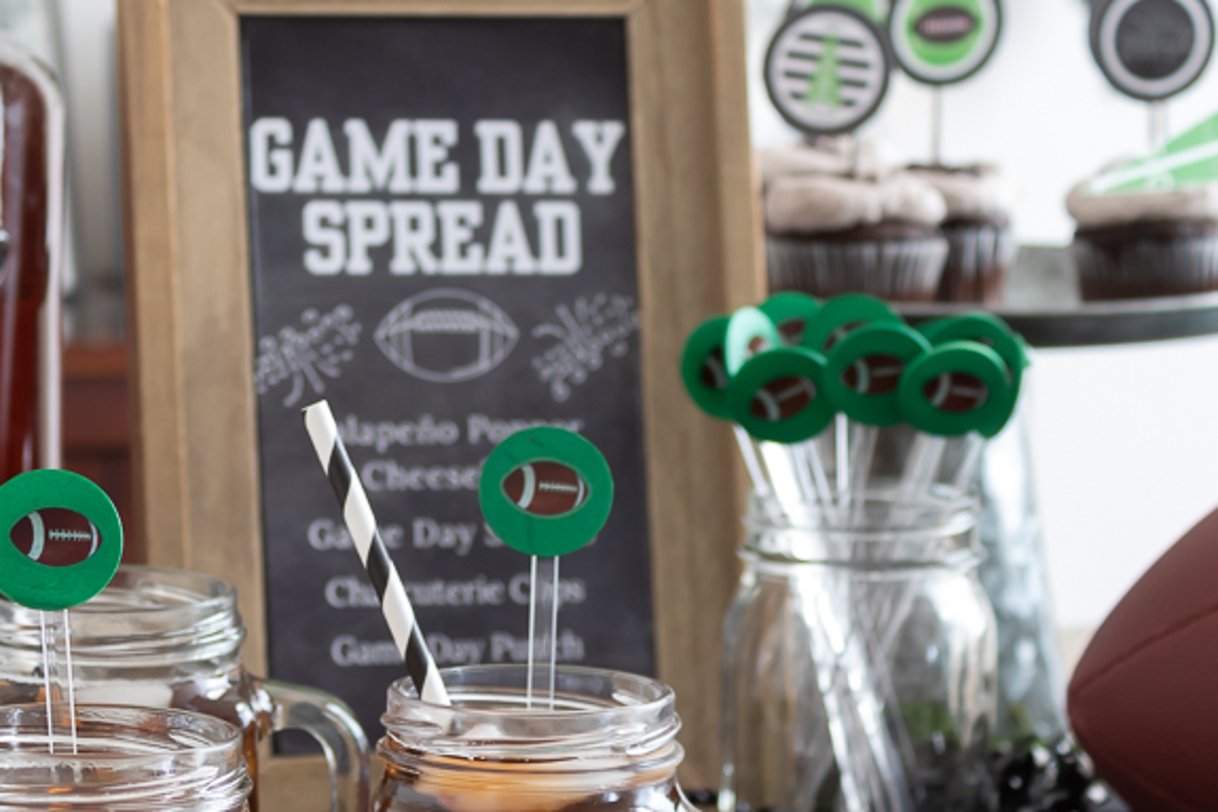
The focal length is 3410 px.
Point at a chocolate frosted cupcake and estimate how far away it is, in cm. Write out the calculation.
Pixel: (851, 229)
Edges: (762, 206), (946, 254)
Apparent span = √((946 − 762)² + (254 − 206)²) = 190 px
Physical span ≈ 7.0 cm
Distance from the camera = focal length × physical span ÷ apparent span = 3410 × 7.0 ÷ 190 = 125.6 cm
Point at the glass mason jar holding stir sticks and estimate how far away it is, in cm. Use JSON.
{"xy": [857, 567], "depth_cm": 96.3}
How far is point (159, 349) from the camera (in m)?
1.051
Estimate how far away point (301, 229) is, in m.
1.079
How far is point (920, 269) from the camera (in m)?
1.254
